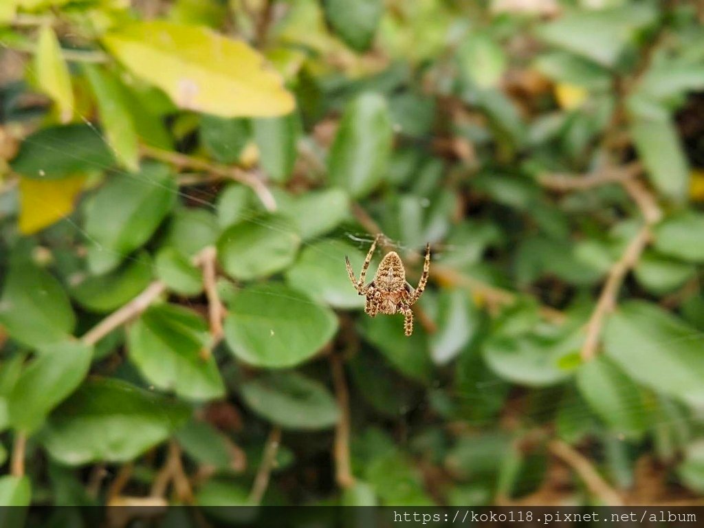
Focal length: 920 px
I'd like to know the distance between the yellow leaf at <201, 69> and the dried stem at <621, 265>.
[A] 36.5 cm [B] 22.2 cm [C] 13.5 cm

C

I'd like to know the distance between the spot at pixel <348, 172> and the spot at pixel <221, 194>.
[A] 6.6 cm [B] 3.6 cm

B

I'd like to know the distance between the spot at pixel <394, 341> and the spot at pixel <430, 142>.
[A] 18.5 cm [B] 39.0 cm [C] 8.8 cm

C

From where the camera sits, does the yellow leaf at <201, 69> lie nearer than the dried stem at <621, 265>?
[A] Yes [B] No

A

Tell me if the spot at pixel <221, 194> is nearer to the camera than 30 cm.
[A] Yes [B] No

A

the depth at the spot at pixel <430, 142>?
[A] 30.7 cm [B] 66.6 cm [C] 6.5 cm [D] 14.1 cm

A

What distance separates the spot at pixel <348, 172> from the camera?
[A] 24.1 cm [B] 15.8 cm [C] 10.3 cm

A

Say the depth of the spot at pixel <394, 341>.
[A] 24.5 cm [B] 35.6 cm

A

